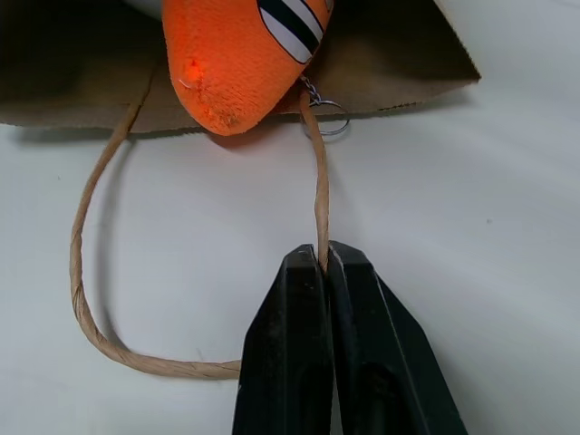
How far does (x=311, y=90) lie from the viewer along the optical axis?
0.127 meters

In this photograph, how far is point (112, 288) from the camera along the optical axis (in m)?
0.105

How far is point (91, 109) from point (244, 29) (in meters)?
0.068

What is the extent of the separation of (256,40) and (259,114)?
0.022m

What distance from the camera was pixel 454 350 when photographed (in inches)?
3.68

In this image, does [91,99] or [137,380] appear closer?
[137,380]

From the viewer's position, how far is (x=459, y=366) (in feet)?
0.301

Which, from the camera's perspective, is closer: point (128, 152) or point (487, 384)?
point (487, 384)

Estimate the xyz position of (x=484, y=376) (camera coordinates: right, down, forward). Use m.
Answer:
(0.051, 0.041, 0.090)

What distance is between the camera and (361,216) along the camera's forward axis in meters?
0.114

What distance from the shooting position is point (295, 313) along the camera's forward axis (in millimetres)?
67

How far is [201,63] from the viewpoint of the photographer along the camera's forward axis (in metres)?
0.109

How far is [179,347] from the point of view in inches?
3.68

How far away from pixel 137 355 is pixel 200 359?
0.017 meters

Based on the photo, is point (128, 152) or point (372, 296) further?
point (128, 152)

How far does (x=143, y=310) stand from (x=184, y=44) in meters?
0.080

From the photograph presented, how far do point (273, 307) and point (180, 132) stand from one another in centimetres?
9.2

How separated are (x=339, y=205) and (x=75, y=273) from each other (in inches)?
3.32

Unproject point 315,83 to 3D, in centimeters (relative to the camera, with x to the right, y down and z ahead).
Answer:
(1.1, -4.9, 13.1)

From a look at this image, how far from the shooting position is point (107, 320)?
0.100 meters

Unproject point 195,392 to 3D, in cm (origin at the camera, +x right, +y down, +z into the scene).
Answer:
(-2.3, 4.4, 8.8)
